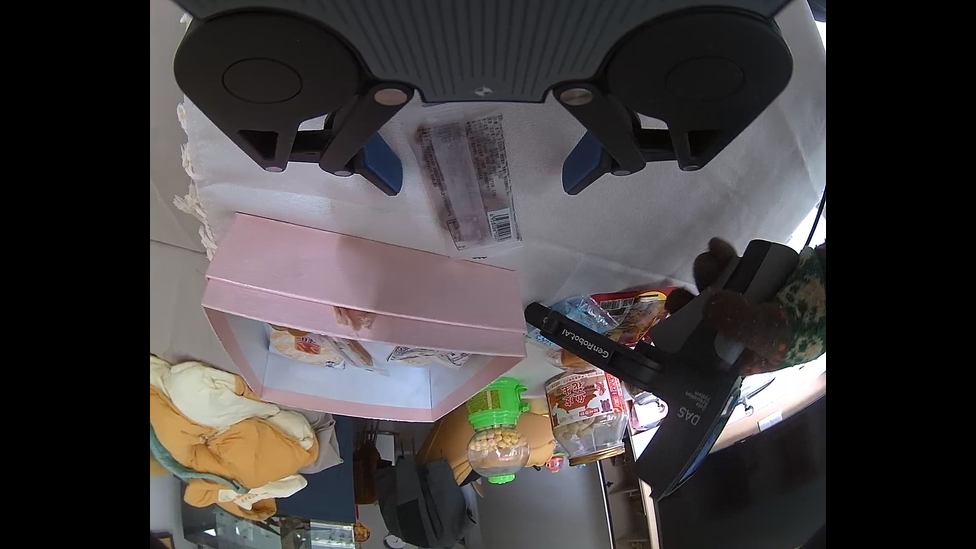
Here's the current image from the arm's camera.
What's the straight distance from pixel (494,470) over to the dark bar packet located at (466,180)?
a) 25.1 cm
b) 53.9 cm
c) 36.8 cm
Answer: c) 36.8 cm
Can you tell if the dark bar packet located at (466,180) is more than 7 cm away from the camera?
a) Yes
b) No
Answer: a) Yes
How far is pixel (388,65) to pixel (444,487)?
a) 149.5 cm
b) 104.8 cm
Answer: a) 149.5 cm
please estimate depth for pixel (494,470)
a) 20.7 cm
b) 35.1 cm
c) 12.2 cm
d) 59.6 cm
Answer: b) 35.1 cm
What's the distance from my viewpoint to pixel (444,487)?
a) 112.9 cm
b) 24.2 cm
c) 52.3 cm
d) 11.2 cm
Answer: a) 112.9 cm
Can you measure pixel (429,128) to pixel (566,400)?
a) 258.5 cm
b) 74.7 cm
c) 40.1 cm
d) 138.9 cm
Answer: c) 40.1 cm
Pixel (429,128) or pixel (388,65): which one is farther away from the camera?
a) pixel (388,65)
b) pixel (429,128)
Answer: b) pixel (429,128)
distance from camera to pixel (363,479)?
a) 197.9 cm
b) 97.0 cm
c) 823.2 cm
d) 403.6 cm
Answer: a) 197.9 cm
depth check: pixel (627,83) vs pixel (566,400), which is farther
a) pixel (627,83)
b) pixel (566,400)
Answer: b) pixel (566,400)
